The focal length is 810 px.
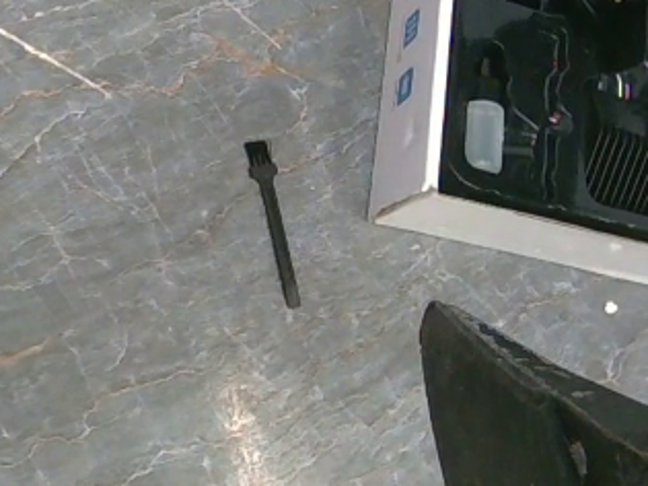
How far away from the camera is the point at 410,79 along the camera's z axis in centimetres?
37.5

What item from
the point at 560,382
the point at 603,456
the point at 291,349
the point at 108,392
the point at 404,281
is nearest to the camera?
the point at 603,456

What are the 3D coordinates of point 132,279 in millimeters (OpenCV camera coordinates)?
(-85, 16, 349)

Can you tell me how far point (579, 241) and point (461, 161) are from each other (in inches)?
2.99

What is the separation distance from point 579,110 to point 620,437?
12.65 inches

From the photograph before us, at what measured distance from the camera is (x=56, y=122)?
349mm

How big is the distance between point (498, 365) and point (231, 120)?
0.28 meters

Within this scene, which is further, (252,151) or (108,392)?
(252,151)

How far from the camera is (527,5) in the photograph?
41.5cm

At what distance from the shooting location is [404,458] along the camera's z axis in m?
0.38

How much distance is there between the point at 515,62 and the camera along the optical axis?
1.248ft

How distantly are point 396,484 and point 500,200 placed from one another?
0.14 m

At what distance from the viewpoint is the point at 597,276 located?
1.442 feet

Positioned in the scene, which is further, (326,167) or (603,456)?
(326,167)

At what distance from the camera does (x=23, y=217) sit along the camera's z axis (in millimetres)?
336

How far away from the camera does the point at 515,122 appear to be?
376mm

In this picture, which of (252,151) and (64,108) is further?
(252,151)

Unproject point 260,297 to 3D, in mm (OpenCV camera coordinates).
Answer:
(-30, 25, 370)

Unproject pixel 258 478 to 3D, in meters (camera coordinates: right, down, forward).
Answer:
(-0.029, 0.103, 0.354)

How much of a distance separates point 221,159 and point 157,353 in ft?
0.31

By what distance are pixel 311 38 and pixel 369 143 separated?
0.06m

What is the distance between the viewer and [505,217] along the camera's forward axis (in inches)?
14.39

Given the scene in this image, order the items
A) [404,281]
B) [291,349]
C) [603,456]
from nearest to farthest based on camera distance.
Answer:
[603,456] < [291,349] < [404,281]
